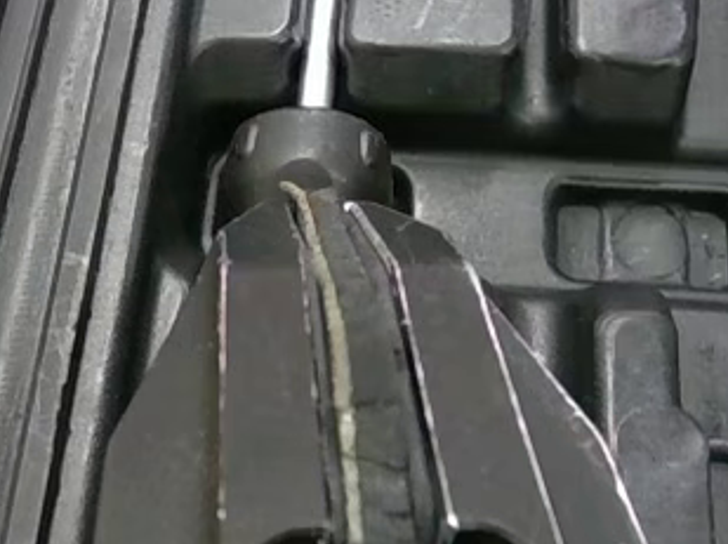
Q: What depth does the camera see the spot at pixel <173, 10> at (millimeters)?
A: Roughly 107 millimeters.
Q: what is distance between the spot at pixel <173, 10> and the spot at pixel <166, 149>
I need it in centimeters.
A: The distance is about 1.7 centimeters.
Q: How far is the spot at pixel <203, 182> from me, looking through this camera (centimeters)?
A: I'd say 11.1 centimeters.
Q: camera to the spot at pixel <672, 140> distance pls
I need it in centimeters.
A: 11.7 centimeters.
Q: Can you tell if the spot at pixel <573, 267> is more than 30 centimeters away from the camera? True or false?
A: False.
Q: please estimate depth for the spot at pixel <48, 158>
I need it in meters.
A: About 0.100 meters from the camera.
